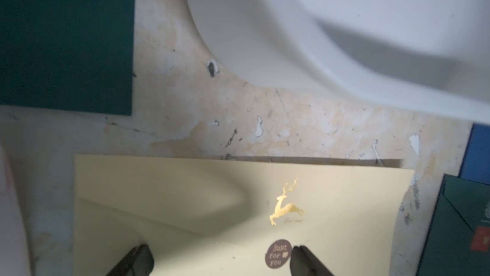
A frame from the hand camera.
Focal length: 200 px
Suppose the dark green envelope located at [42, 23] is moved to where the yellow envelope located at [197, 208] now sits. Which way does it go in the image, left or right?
right
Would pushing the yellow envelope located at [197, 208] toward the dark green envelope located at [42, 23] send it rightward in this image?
no
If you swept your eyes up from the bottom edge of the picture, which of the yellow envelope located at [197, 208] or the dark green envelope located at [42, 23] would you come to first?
the yellow envelope
